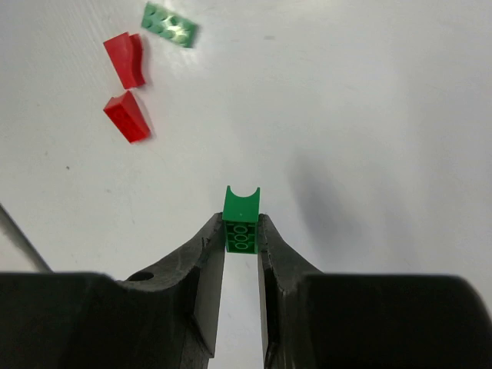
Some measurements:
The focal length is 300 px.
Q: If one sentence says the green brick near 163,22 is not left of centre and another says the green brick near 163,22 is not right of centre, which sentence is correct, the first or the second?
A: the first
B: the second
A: B
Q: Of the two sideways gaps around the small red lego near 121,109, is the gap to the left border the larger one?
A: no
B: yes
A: A
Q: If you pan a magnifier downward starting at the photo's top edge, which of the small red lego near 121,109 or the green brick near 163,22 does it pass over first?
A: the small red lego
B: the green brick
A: B
